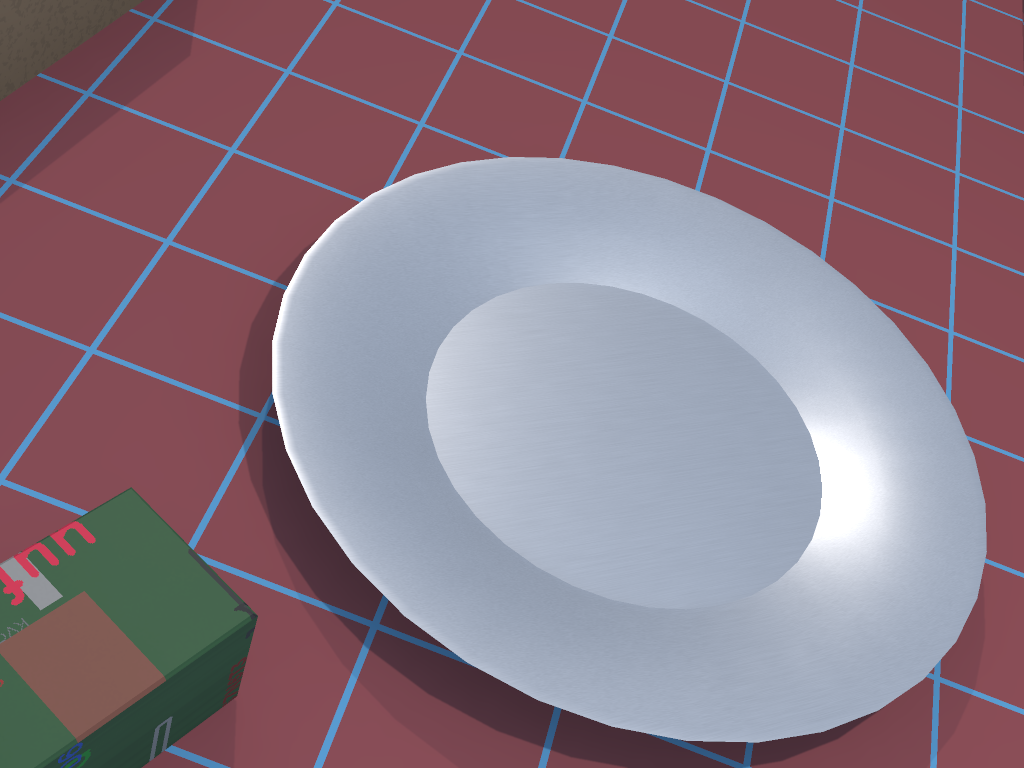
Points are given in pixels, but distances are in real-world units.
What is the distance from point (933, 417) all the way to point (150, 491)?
0.24 meters

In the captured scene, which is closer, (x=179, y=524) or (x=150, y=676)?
(x=150, y=676)

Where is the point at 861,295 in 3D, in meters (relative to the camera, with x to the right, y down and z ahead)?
(0.120, -0.030, 0.482)

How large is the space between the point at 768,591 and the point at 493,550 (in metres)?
0.08

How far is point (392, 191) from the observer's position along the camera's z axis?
45.1 centimetres

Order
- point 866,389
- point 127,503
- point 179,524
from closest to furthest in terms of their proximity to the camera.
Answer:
point 127,503, point 179,524, point 866,389

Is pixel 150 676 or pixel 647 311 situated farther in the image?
pixel 647 311

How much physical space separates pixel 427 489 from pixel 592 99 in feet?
0.72

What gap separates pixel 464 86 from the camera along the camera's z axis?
530 millimetres

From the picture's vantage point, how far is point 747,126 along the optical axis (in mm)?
564

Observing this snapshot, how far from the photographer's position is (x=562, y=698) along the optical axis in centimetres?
34.3

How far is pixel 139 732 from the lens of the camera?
30.4 centimetres

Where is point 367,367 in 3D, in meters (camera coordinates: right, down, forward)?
(-0.042, -0.005, 0.407)

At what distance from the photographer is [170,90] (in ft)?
1.58

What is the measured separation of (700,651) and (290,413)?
0.13 metres

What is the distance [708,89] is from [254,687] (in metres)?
0.34

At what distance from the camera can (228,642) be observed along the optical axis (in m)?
0.31

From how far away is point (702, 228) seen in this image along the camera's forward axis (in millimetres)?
488

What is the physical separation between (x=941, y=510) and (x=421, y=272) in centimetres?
17.5

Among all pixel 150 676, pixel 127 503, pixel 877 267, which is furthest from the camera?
pixel 877 267

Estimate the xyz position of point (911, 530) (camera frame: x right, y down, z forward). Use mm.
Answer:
(120, 44, 421)

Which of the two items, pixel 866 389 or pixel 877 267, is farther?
pixel 877 267

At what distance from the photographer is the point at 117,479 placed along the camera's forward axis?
0.37 meters
